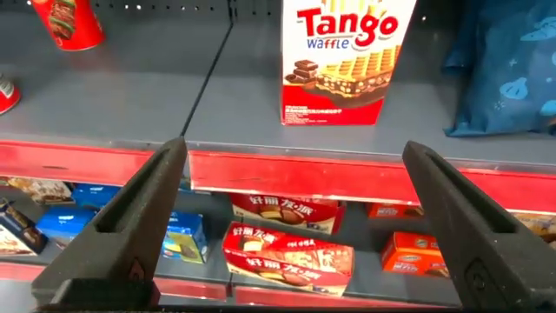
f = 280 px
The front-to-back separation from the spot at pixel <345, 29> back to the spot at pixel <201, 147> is 64 millimeters.
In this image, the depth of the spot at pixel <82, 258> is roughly 68 millimeters.
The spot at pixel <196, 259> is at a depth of 610 millimeters.
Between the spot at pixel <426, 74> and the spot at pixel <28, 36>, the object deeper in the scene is the spot at pixel <28, 36>.
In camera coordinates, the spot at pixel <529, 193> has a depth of 269 millimeters.
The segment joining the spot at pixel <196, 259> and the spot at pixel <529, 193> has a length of 566 millimeters.
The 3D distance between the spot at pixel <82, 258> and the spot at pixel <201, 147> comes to 228 millimeters.
